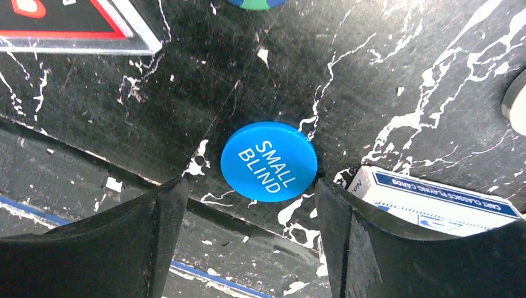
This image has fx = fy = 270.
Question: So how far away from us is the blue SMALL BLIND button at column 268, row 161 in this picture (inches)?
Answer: 5.4

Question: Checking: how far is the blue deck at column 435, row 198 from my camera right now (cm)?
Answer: 13.2

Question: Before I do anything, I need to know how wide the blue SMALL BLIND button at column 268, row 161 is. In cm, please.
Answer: 5.0

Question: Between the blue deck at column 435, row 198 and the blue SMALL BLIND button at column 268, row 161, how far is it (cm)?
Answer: 8.4

